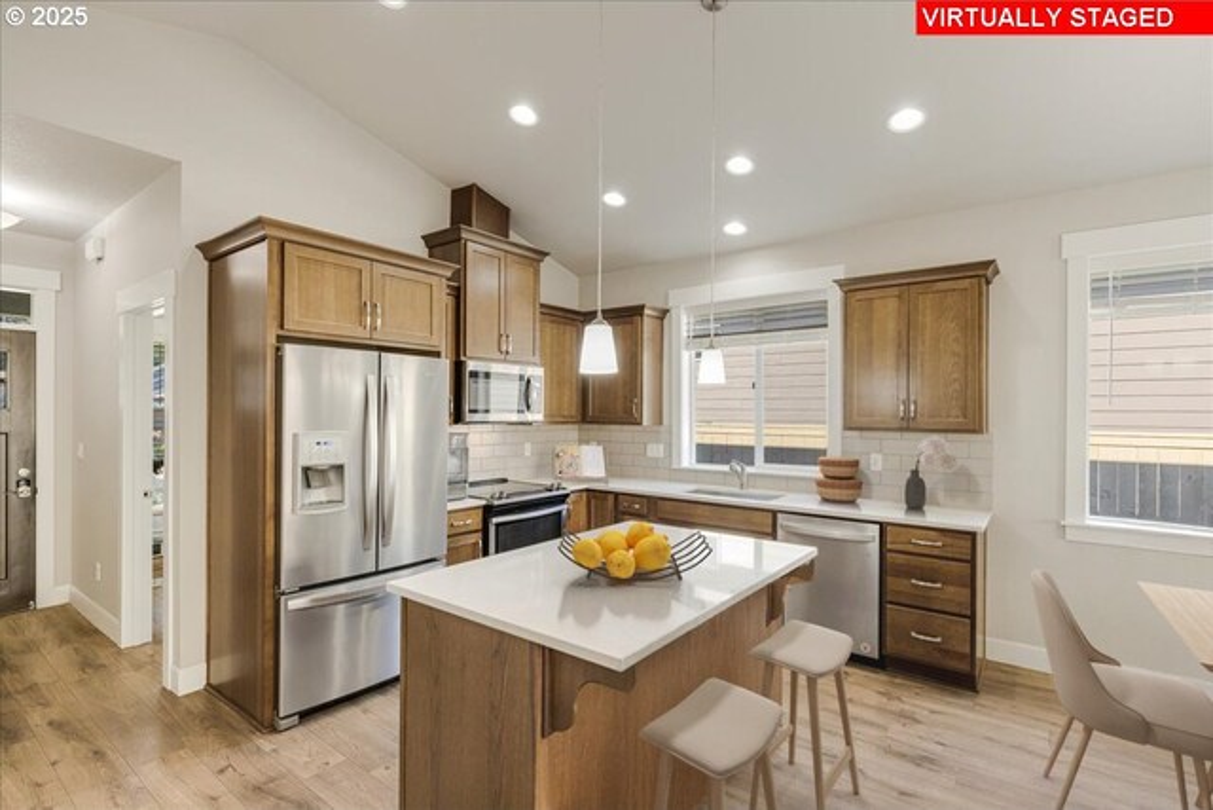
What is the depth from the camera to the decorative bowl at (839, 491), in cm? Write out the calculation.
Edges: (816, 489), (862, 491)
Real span across the line of sight ≈ 29.1 cm
Span in pixels = √((862 - 816)² + (491 - 489)²) = 46 px
Focal length ≈ 610 px
Distance from the camera = focal length × real span / span in pixels = 610 × 29.1 / 46 = 385.9 cm
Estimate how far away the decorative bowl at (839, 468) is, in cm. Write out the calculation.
Edges: (818, 467), (860, 469)
Real span across the line of sight ≈ 26.9 cm
Span in pixels = √((860 - 818)² + (469 - 467)²) = 42 px
Distance from the camera = focal length × real span / span in pixels = 610 × 26.9 / 42 = 390.7 cm
